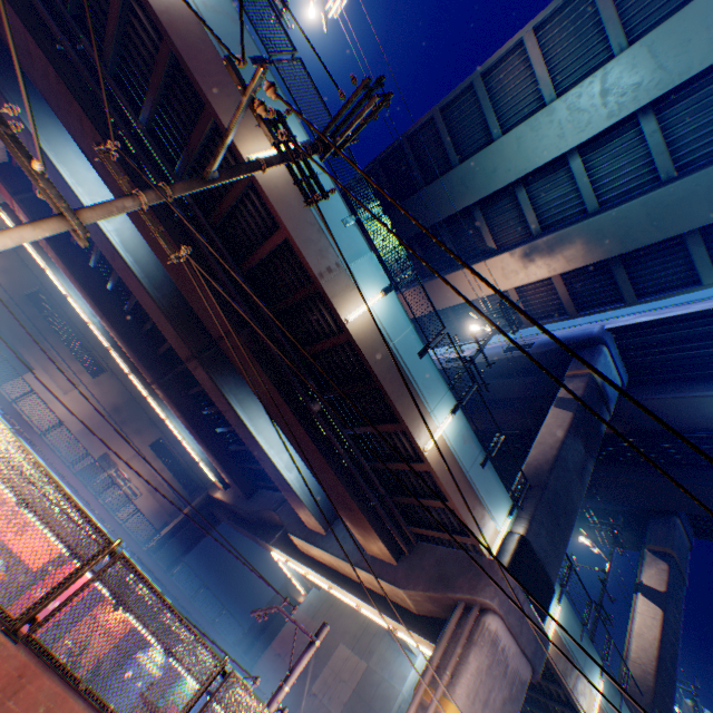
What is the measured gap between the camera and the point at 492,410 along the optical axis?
2916cm

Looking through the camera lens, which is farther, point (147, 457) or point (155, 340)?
point (147, 457)

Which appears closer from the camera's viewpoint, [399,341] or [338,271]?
[338,271]

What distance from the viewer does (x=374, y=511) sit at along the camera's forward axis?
14.4 m

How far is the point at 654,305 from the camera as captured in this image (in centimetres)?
2100

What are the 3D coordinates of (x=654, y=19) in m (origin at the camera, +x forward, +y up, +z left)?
(13.70, 12.95, -11.45)

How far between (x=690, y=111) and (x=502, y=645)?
2126 centimetres

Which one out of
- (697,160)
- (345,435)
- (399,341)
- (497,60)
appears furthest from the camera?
(497,60)

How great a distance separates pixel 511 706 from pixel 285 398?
1227 cm

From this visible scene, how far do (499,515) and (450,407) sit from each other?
478 cm

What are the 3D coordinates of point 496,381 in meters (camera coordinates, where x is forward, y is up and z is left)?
(25.97, -1.83, -10.18)

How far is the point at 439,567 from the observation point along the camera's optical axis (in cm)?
1339

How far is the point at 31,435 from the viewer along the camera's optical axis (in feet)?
70.1

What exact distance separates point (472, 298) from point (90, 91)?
20.4 m

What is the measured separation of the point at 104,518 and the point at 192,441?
28.9 feet

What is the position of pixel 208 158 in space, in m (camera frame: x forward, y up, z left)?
(10.69, 5.93, 4.43)

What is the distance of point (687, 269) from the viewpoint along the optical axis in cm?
1719

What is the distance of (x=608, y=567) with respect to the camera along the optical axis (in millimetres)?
19906

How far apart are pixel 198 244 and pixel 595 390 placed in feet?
67.7

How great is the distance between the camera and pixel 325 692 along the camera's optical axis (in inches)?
877

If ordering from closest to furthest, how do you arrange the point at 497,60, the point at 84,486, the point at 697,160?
the point at 697,160 < the point at 497,60 < the point at 84,486

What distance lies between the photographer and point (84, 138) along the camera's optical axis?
11.5 metres

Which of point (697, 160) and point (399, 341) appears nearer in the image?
point (399, 341)
